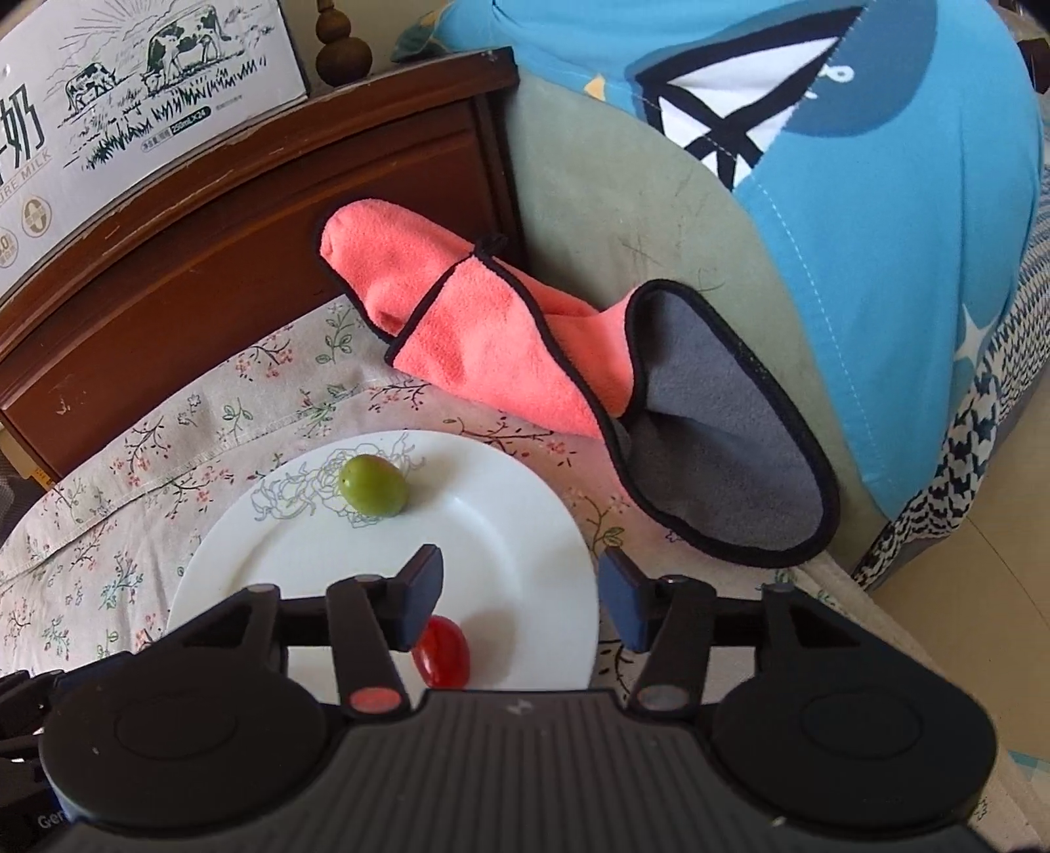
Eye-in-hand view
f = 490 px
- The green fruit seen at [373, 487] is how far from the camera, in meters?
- around 0.221 m
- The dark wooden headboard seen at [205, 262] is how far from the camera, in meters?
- around 0.258 m
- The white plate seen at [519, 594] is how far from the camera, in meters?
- around 0.190 m
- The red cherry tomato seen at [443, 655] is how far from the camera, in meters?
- around 0.163 m
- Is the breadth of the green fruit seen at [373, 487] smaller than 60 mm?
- yep
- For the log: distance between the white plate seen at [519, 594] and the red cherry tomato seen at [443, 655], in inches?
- around 1.6 in
